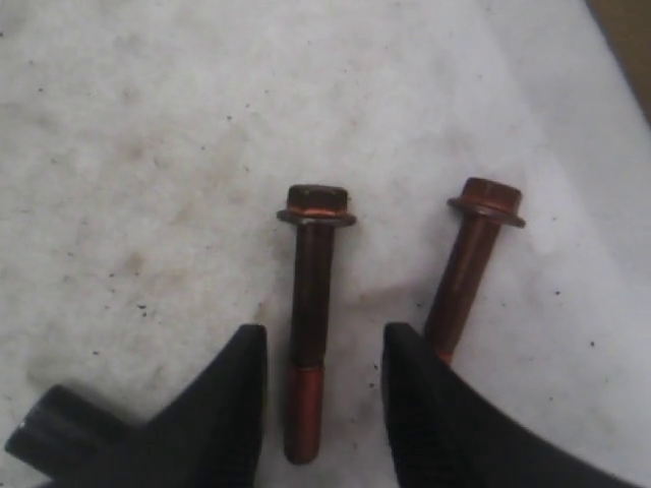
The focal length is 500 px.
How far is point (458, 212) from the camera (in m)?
0.142
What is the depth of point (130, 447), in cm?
6.9
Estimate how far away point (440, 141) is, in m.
0.141
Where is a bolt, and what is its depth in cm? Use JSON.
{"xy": [489, 203], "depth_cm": 12.9}
